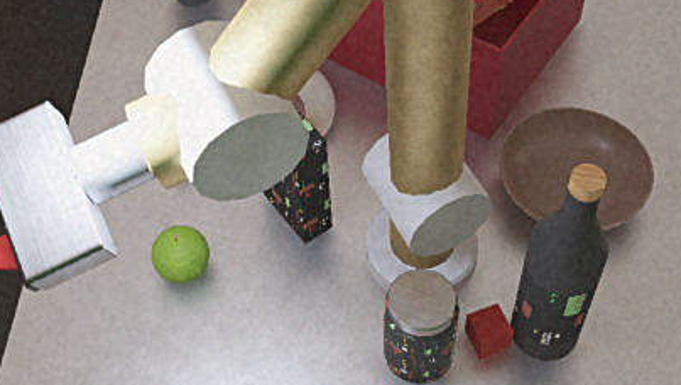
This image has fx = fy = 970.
Operator: Range to the jar at (419, 325)? Round it. Spell it out.
Robot: Ninety-eight centimetres
Operator: Give me the direct distance from the jar at (419, 325) to the block at (489, 330). Round it. Spell it out.
Robot: Thirteen centimetres
Operator: Tell me how far into the scene the point at (98, 107) sits, measured from the camera. Round it. Spell it out.
Robot: One hundred thirty-two centimetres
Operator: Estimate the real-world distance between the point at (487, 120) and the point at (193, 108). Round it. Spell it out.
Robot: Sixty centimetres
